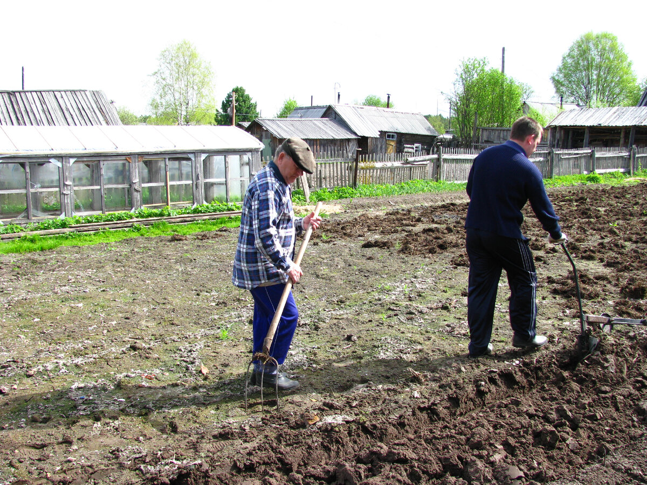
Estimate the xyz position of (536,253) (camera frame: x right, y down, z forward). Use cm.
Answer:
(374, 19, 902)

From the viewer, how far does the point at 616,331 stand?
17.3ft

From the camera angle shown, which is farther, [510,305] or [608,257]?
[608,257]

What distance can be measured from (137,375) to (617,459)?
12.3 ft

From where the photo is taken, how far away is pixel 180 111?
49.9 m

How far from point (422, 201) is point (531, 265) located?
1298 cm

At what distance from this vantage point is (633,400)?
12.8 ft

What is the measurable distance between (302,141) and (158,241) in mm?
7912

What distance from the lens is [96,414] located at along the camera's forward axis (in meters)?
3.80

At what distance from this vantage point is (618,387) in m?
4.11

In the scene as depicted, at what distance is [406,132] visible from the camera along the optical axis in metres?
39.1

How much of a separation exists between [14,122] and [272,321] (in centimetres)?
2068

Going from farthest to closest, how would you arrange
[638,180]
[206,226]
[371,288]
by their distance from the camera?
[638,180], [206,226], [371,288]

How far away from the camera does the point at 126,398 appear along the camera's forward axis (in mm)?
4129

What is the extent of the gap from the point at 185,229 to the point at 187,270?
15.0ft

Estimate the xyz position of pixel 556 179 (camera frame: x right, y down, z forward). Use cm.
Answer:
(1084, -292, 2391)

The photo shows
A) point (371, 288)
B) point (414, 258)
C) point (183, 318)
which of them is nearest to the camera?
point (183, 318)

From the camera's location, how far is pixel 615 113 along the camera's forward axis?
33781mm

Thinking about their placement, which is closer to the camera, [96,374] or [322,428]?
[322,428]

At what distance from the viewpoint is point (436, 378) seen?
4.24 metres

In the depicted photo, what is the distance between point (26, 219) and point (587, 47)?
6960cm

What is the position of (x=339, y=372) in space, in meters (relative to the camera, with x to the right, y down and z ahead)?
(0.14, 1.15, 4.55)

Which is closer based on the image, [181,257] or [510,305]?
[510,305]
